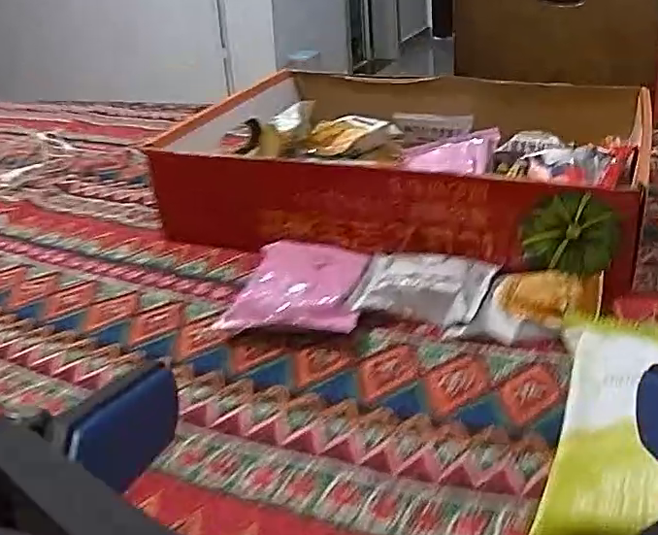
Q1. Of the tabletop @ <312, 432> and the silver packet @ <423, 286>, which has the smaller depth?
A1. It's the tabletop.

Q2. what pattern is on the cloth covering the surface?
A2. It has colourful bands of diamonds and zigzags.

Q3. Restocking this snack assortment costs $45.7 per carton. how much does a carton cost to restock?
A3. It costs $45.7 per carton.

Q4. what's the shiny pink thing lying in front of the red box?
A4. a sealed pink packet

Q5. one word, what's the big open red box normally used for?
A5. Storage

